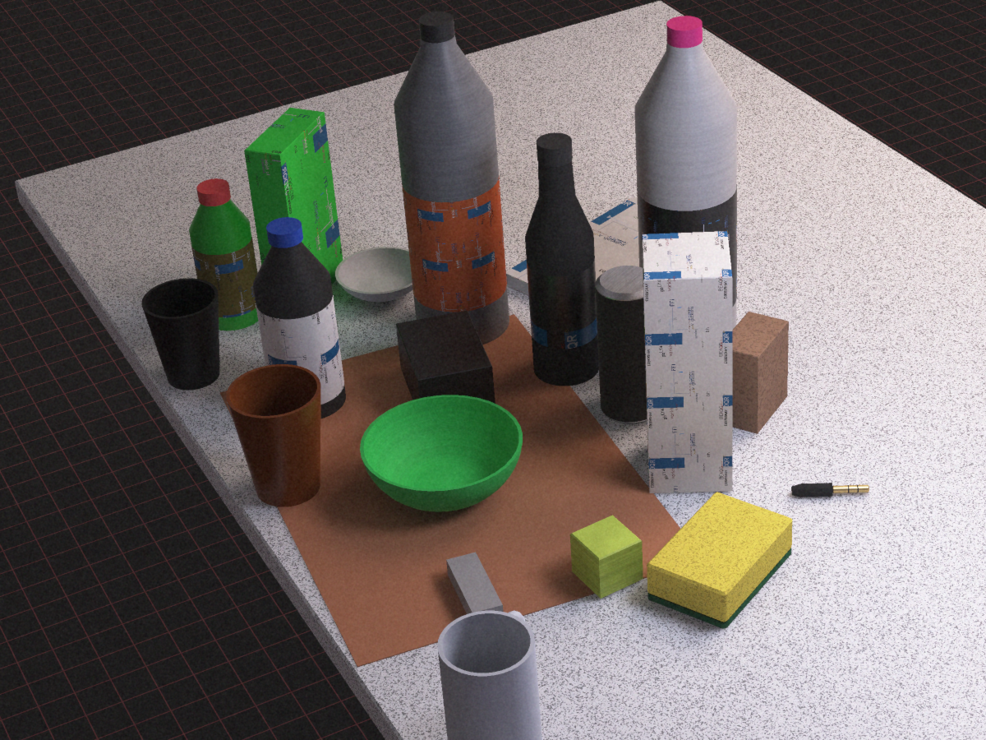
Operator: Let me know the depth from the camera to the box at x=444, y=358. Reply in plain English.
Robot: From where the picture was taken, the box at x=444, y=358 is about 1.77 meters away.
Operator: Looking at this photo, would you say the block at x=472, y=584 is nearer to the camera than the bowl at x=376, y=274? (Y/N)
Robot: Y
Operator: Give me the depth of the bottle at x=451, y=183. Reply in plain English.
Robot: The bottle at x=451, y=183 appears at a camera distance of 1.77 meters.
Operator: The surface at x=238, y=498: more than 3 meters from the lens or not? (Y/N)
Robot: N
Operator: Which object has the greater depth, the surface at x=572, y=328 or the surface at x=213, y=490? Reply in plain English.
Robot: In terms of distance to the camera, between the surface at x=572, y=328 and the surface at x=213, y=490 the larger belongs to the surface at x=213, y=490.
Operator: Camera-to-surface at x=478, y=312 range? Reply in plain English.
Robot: The z-distance from the camera to the surface at x=478, y=312 is 1.85 meters.
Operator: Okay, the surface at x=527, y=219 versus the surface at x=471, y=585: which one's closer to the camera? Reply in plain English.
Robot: Of the surface at x=527, y=219 and the surface at x=471, y=585, the one in front from the camera's view is the surface at x=471, y=585.
